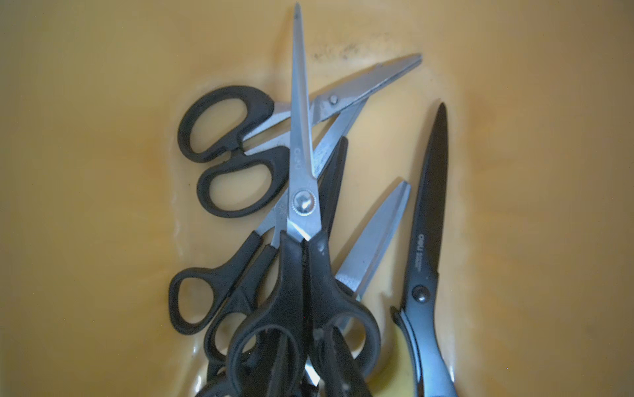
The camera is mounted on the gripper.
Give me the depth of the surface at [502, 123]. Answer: 94 mm
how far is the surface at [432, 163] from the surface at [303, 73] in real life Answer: 69 mm
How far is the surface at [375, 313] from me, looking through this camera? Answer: 109 mm
